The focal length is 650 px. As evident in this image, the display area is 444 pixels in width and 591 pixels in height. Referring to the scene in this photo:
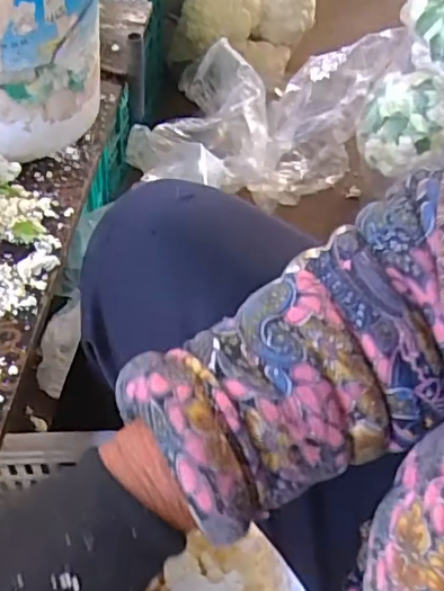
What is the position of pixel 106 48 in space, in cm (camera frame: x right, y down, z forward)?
(-15.6, -32.9, 85.1)

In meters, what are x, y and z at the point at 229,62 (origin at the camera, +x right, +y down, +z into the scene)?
(0.008, -0.418, 1.172)

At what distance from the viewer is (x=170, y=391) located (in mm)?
293

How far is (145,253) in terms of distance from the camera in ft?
1.442

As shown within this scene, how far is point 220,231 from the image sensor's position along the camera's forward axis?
0.457m

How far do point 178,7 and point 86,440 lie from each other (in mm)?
1007

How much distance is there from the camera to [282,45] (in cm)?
139.3

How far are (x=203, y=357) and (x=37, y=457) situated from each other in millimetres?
330

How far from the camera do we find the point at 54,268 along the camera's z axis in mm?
588

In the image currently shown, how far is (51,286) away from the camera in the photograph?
1.883 feet

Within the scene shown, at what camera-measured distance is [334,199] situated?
1.243 meters

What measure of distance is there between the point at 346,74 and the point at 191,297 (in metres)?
0.960

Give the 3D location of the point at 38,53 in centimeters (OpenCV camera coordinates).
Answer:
(-17.4, -22.9, 59.6)

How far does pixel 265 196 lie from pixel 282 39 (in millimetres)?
478

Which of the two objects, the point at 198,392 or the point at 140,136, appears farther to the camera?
the point at 140,136

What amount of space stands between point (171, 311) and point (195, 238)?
5.3 cm

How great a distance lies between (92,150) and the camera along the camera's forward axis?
705 millimetres

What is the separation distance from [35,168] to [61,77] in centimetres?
10.2

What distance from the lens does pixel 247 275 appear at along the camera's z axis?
1.477 ft
